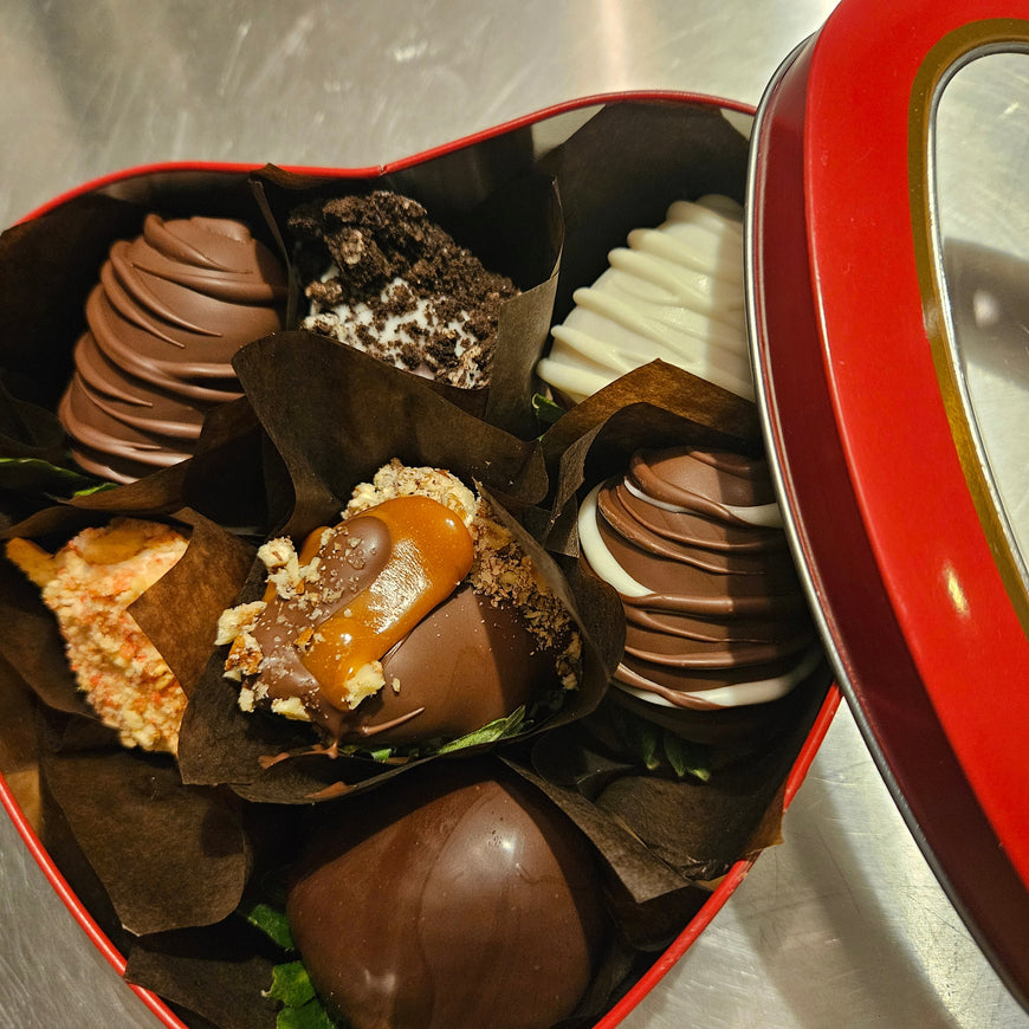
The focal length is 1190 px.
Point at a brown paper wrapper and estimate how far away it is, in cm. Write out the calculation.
Pixel: (322, 487)
Edges: (286, 800), (414, 377)
Span in pixels = sqrt((414 - 286)^2 + (800 - 377)^2) = 442 px
Real span: about 7.3 cm
Depth = focal length * real span / span in pixels = 1190 * 7.3 / 442 = 19.7 cm
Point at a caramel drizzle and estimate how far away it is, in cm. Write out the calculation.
Pixel: (390, 594)
Edges: (319, 691), (450, 511)
Span in pixels = sqrt((450 - 319)^2 + (691 - 511)^2) = 223 px
Real span: about 3.4 cm
Depth = focal length * real span / span in pixels = 1190 * 3.4 / 223 = 18.1 cm
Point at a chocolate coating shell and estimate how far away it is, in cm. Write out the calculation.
Pixel: (167, 342)
Edges: (91, 470), (235, 221)
Span in pixels = sqrt((235 - 91)^2 + (470 - 221)^2) = 288 px
Real span: about 5.0 cm
Depth = focal length * real span / span in pixels = 1190 * 5.0 / 288 = 20.7 cm
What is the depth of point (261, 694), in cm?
18.2
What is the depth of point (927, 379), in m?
0.169
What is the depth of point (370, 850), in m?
0.188
